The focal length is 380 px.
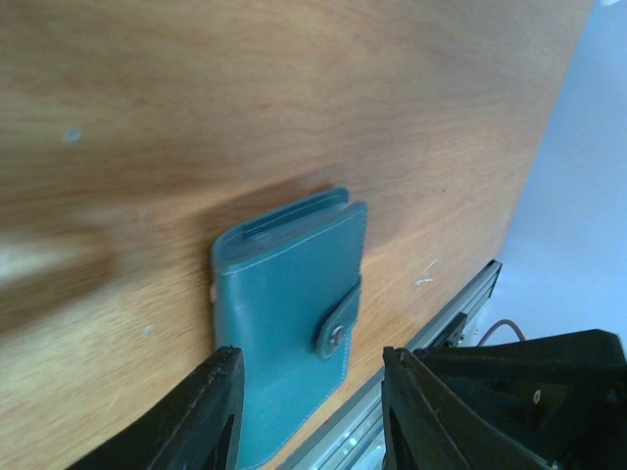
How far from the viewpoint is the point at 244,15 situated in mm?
103

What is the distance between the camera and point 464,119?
272 millimetres

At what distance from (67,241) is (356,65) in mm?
118

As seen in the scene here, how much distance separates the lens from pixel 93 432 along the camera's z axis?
0.371 ft

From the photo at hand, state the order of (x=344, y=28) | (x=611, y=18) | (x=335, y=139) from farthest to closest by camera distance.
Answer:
(x=611, y=18) > (x=335, y=139) > (x=344, y=28)

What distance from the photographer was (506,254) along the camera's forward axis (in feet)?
2.24

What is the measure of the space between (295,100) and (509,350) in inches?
5.14

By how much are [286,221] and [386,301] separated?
16.0cm

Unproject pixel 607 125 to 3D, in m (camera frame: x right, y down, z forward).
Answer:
(0.425, -0.152, 0.543)

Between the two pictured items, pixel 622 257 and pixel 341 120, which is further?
pixel 622 257

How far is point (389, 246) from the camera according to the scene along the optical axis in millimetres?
245

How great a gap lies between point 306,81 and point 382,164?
79 millimetres

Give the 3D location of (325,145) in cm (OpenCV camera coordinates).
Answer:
(0.6, -3.5, 15.3)

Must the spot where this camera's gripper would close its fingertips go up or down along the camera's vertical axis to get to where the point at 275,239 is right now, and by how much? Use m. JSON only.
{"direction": "up", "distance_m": 0.031}

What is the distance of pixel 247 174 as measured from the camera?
0.411 feet

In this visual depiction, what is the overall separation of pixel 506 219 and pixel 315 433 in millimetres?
456

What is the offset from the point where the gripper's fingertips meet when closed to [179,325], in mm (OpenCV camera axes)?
(-44, -3, 31)

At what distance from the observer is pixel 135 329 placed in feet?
0.37

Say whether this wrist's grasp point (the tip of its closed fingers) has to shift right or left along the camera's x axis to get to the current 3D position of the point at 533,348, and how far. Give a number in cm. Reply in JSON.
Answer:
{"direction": "right", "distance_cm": 9.0}

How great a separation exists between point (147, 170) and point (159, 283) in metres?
0.04

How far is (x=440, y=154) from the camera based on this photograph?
0.26 m

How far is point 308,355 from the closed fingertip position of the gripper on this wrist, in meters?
0.06

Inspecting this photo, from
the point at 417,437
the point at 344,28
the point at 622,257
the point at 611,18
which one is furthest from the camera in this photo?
the point at 622,257

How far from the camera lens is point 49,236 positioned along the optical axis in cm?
8.5

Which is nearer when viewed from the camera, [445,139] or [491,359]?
[491,359]

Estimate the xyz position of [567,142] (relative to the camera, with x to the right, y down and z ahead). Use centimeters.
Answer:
(38.9, -13.6, 57.4)
